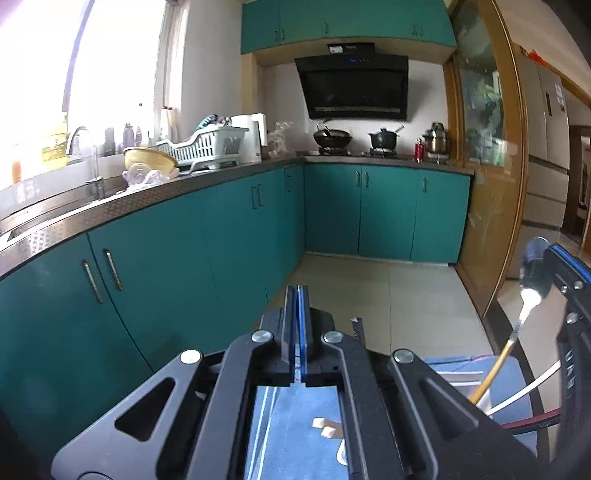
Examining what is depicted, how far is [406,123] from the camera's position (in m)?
1.721

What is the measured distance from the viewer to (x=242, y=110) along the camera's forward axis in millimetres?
1710

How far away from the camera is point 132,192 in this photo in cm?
40.9

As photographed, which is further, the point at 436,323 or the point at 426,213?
the point at 426,213

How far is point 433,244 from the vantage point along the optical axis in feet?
5.055

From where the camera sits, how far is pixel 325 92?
1.670 m

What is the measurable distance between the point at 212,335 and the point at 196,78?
150.8cm

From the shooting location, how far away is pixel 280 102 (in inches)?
77.34

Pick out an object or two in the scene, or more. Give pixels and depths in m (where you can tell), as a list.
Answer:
- glass door (484, 185)
- blue cloth (296, 425): 0.252 m
- dish rack (207, 144): 0.827 m

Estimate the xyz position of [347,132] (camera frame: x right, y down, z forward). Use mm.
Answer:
(425, -842, 1703)

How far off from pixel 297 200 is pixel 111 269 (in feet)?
4.329

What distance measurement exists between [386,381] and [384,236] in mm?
1715

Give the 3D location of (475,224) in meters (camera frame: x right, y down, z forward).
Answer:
(1.285, -0.072, 1.254)

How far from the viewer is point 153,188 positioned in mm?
465

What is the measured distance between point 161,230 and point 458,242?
188.6cm

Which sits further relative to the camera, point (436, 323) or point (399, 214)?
point (399, 214)

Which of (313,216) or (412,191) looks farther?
(313,216)

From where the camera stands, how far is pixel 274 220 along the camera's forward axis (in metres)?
1.233
